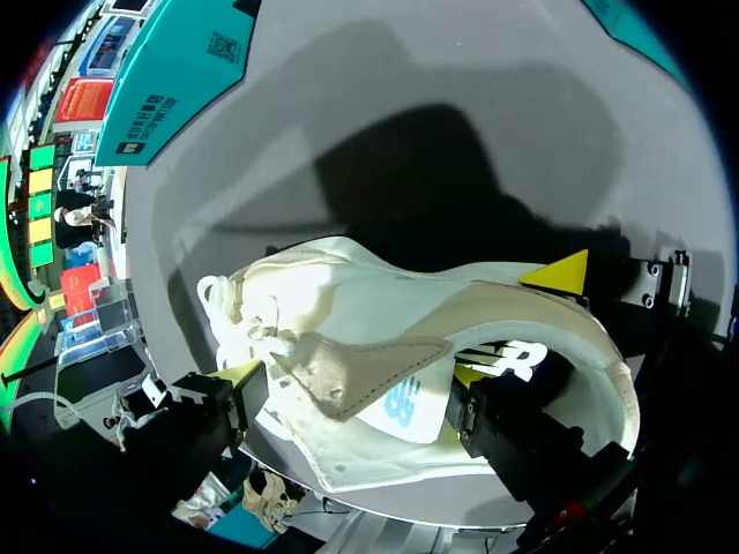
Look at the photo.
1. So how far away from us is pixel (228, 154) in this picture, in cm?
roughly 21.4 cm
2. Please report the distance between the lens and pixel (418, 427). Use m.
roughly 0.081 m
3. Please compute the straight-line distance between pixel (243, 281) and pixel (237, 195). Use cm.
roughly 11.9 cm
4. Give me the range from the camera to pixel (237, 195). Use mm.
roughly 217 mm
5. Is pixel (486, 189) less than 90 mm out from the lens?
no
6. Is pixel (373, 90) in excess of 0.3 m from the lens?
no
